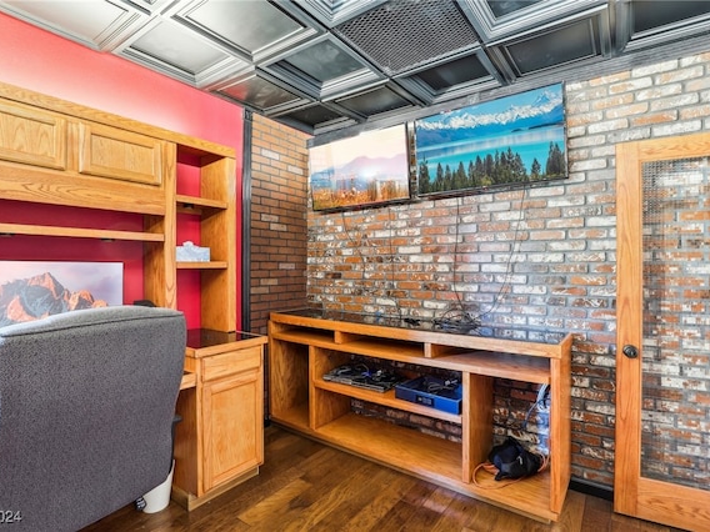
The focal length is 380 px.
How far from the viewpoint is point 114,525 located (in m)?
2.00

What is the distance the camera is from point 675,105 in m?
2.13

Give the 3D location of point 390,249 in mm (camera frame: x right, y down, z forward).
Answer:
(299, -142, 3201)

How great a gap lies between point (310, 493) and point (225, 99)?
2.93m

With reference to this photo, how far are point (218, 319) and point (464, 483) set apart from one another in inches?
77.5

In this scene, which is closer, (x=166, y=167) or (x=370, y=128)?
(x=166, y=167)

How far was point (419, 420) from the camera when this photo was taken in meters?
2.99

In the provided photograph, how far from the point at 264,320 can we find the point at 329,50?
2.13m

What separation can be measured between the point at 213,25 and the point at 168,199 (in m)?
1.04

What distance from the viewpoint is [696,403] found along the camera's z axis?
2070mm

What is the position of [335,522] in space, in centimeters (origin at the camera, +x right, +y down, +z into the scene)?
(-11, 140, 206)

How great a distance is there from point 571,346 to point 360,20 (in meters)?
2.27

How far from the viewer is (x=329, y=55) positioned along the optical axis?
2432mm

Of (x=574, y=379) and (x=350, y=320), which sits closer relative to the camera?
(x=574, y=379)

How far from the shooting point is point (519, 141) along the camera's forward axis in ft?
8.21

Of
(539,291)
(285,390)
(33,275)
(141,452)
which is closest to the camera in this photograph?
(141,452)

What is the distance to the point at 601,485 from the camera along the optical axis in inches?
90.3

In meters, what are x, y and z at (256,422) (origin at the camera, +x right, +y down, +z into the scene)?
(-0.65, 1.03, 2.49)

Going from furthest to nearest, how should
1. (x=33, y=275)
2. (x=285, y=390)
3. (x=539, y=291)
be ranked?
(x=285, y=390)
(x=539, y=291)
(x=33, y=275)

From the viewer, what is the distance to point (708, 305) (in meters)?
2.05

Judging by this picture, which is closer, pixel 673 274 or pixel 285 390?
pixel 673 274

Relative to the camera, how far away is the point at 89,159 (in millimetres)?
2038

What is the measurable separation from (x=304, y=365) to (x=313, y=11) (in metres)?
2.69
